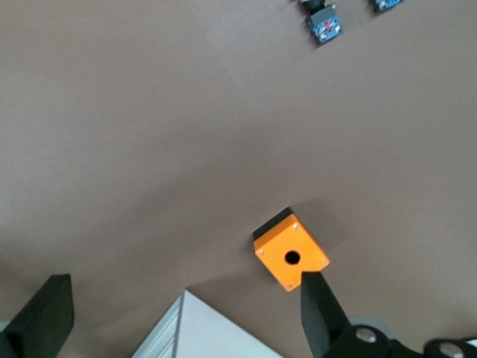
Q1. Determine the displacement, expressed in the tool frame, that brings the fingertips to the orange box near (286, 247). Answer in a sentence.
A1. In gripper coordinates, the offset from the fingertips to the orange box near (286, 247) is 116 mm right, 131 mm down and 351 mm forward.

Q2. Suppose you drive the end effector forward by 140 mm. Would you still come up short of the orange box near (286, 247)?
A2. Yes

